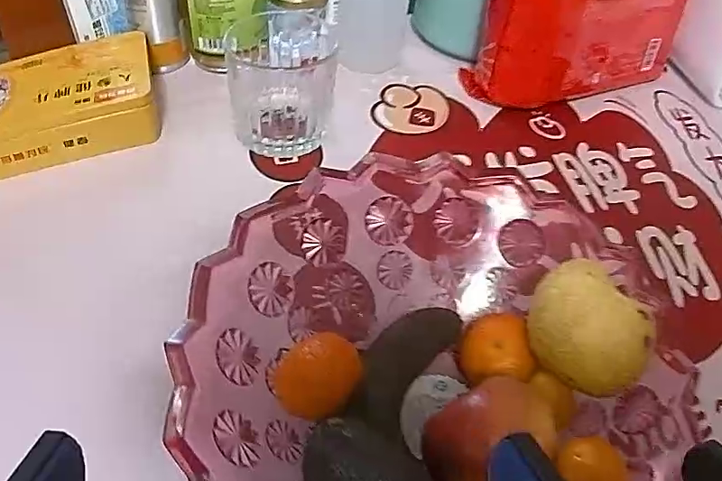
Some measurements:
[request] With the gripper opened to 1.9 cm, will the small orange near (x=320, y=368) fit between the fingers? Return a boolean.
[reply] False
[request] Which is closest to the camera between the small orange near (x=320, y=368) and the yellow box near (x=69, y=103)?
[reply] The small orange
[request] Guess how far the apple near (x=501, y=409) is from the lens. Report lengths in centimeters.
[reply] 24.0 cm
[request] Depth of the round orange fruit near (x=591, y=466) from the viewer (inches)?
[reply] 8.8 in
